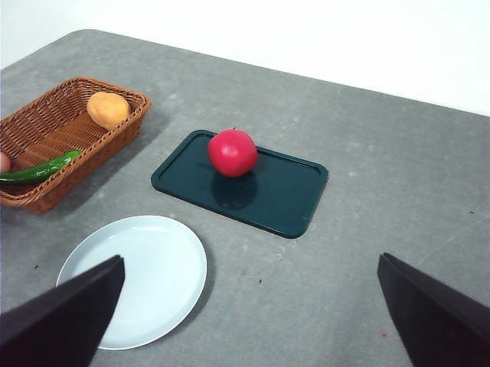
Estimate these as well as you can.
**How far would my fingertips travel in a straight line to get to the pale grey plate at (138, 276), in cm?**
36.9 cm.

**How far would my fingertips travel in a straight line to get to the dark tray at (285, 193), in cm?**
43.2 cm.

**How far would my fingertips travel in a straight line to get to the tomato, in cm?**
41.3 cm.

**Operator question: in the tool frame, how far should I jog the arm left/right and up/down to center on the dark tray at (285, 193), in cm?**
5.5 cm to the right / 14.5 cm down.

